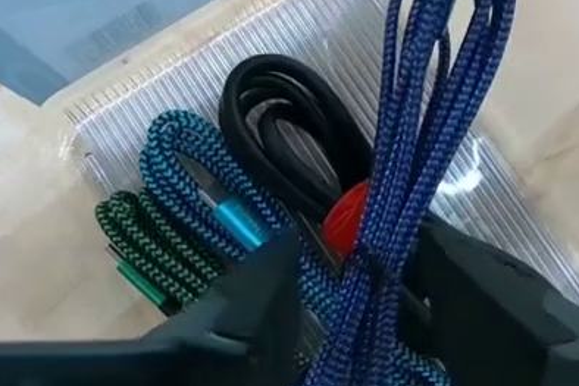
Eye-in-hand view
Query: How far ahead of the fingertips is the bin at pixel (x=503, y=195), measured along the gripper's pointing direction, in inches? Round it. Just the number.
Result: 2
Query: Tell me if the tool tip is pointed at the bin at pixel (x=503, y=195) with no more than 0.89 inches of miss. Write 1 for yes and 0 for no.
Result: 0
